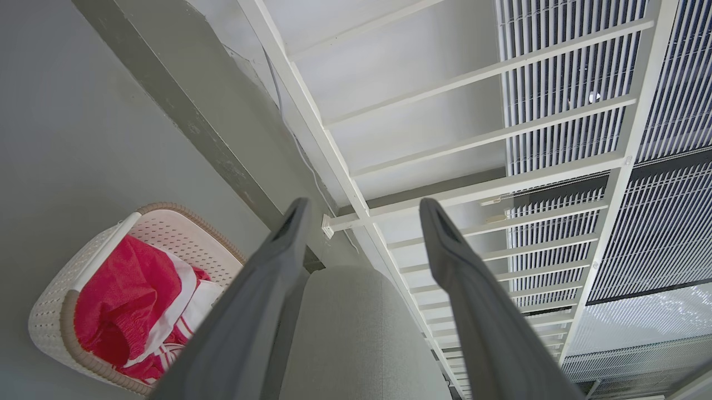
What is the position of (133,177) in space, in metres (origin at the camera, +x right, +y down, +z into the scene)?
(-0.407, -0.023, 0.485)

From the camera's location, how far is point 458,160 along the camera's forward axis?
1.072 m

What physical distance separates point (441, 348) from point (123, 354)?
1.738 meters

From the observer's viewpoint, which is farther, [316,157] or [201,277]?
[316,157]

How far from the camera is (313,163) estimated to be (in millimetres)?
1054

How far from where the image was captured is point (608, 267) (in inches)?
46.17

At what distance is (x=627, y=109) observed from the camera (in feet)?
2.272

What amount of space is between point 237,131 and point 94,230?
37.0cm

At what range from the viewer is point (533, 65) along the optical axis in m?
0.652

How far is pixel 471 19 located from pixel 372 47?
296mm

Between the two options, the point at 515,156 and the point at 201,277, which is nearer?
the point at 201,277

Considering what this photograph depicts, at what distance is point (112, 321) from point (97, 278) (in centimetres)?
7.7

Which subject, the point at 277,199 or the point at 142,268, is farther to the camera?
the point at 277,199

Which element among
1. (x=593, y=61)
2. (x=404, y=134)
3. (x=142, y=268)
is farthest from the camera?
(x=404, y=134)

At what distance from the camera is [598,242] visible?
93.9cm

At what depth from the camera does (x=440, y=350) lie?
65.34 inches

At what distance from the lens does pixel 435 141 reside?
104.6cm

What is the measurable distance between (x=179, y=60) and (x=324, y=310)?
65.4cm

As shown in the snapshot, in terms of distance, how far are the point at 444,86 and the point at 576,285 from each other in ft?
3.535

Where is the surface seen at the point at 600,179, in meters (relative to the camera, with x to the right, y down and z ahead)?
(0.828, -0.035, 0.879)

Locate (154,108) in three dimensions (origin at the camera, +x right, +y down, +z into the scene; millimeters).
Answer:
(-424, -174, 558)

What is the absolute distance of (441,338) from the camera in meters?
1.590

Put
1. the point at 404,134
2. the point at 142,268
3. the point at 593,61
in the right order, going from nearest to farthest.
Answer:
1. the point at 142,268
2. the point at 593,61
3. the point at 404,134
